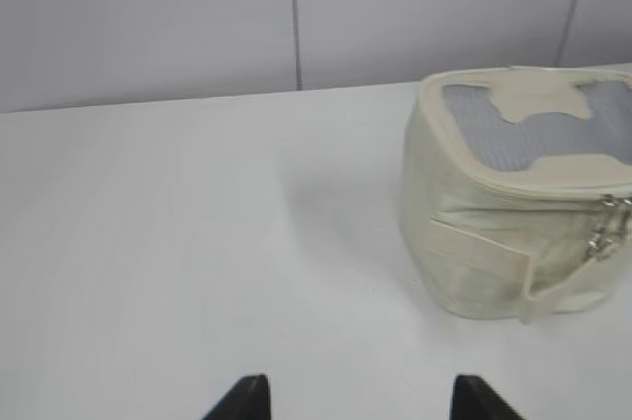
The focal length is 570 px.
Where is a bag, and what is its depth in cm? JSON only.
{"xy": [540, 170], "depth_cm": 35.1}
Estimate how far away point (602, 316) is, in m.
0.461
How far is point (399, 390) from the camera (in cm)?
40.5
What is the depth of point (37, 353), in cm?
41.6
